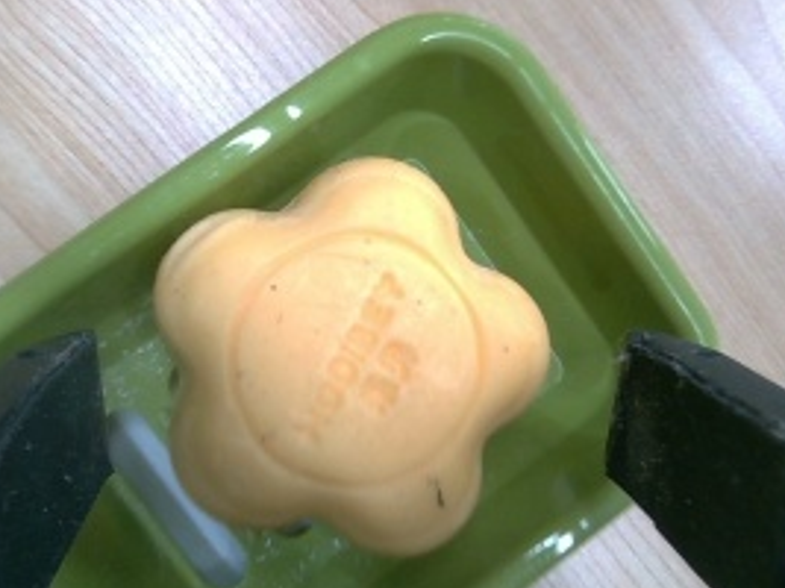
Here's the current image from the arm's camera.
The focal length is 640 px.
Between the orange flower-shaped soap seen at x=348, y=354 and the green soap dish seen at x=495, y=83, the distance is 62 millimetres.
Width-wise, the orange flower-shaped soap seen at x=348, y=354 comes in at 62 millimetres.
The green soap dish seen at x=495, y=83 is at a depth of 119 millimetres.
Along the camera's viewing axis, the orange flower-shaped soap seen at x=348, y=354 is 96 millimetres out.
